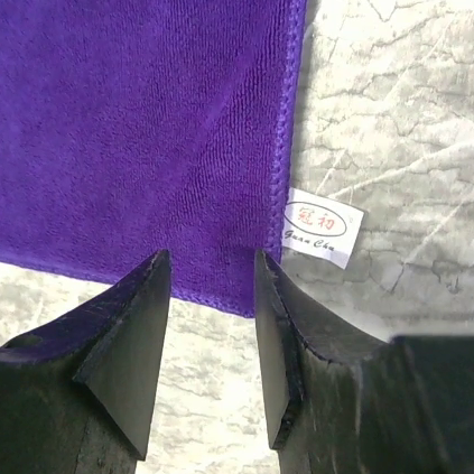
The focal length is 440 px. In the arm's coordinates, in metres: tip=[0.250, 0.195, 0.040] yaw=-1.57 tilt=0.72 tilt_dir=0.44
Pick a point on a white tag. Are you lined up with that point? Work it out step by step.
White tag: at (321, 228)
Spot straight below the gripper: (235, 242)
Offset right in the image ≈ 0.031 m
Offset up in the image ≈ 0.007 m
Image right, in the arm's axes = (cos(yaw), sin(yaw)) = (cos(-1.57), sin(-1.57)) = (0.001, -1.000)
Image up, in the arm's axes = (-sin(yaw), cos(yaw)) = (1.000, 0.001)
Move = offset right × image right + offset up × image up = 0.031 × (0.001, -1.000) + 0.007 × (1.000, 0.001) = (0.007, -0.031) m
Goal = tip + move = (0.250, 0.195) + (0.007, -0.031) = (0.257, 0.164) m
Distance to move = √(0.007² + (-0.031)²) = 0.032 m
Lined up (within 0.02 m)? 0.032 ≥ 0.02, so no
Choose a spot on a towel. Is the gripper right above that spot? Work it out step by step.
Towel: at (76, 104)
Spot straight below the gripper: (235, 242)
Offset right in the image ≈ -0.067 m
Offset up in the image ≈ 0.053 m
Image right, in the arm's axes = (cos(yaw), sin(yaw)) = (cos(-1.57), sin(-1.57)) = (0.001, -1.000)
Image up, in the arm's axes = (-sin(yaw), cos(yaw)) = (1.000, 0.001)
Move = offset right × image right + offset up × image up = -0.067 × (0.001, -1.000) + 0.053 × (1.000, 0.001) = (0.053, 0.067) m
Goal = tip + move = (0.250, 0.195) + (0.053, 0.067) = (0.303, 0.262) m
Distance to move = √(0.053² + 0.067²) = 0.085 m
Lined up (within 0.02 m)? 0.085 ≥ 0.02, so no
